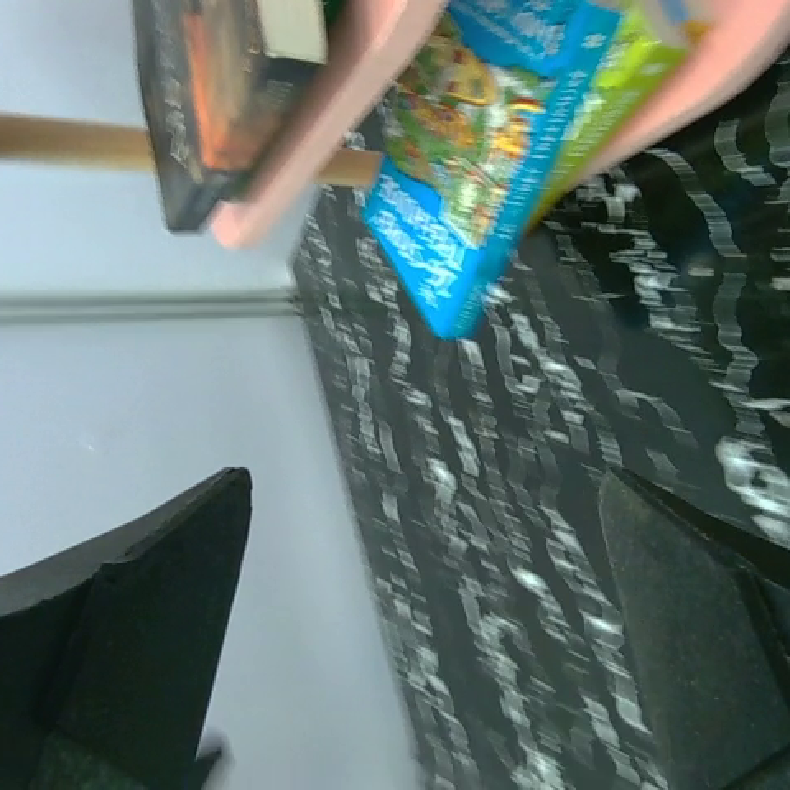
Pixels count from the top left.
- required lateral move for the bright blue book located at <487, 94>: right
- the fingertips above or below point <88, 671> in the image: above
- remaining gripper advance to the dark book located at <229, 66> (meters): 0.168
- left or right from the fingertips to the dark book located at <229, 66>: left
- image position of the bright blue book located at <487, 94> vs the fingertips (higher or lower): higher
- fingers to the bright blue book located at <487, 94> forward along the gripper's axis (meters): 0.255
